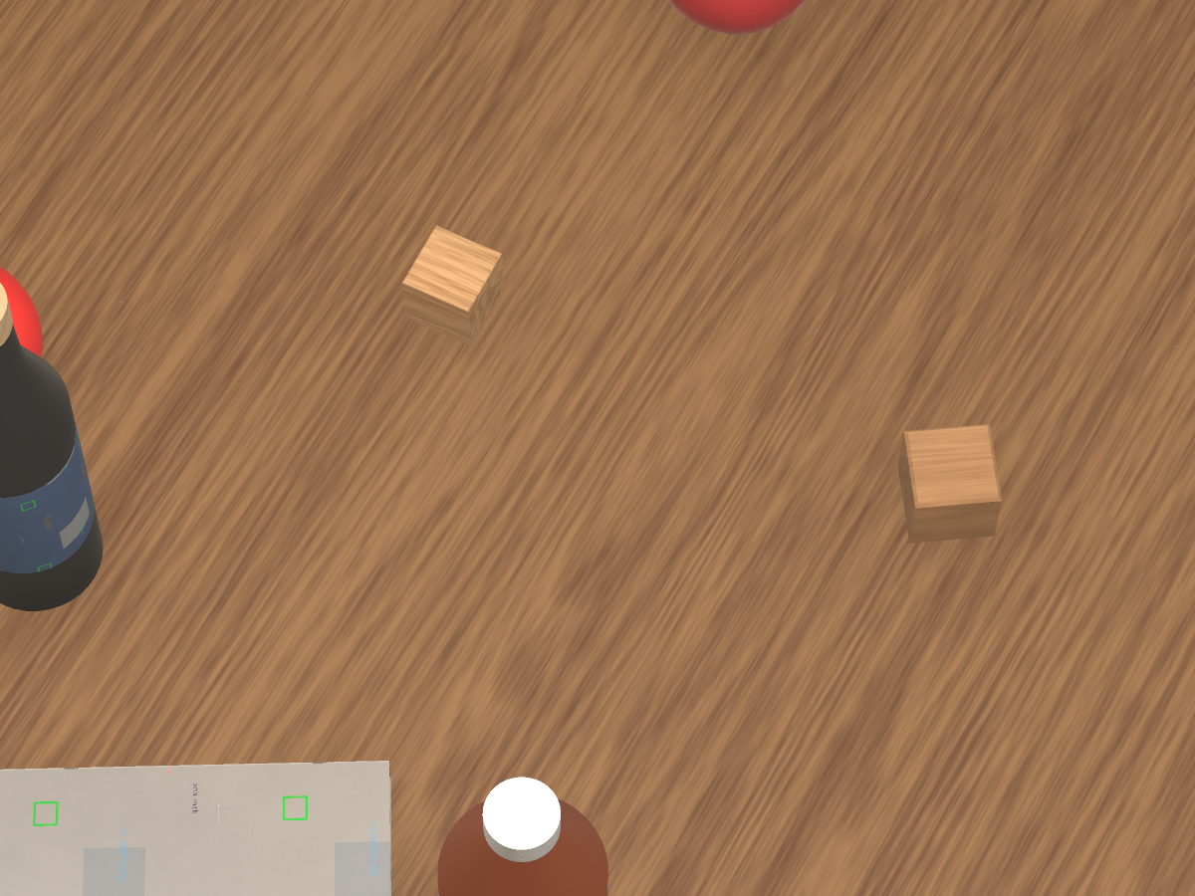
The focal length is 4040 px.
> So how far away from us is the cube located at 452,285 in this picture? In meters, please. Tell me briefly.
About 1.85 m from the camera.
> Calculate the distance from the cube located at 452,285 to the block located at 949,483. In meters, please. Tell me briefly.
I'd say 0.25 m.
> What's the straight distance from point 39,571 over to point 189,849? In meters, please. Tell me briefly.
That's roughly 0.14 m.
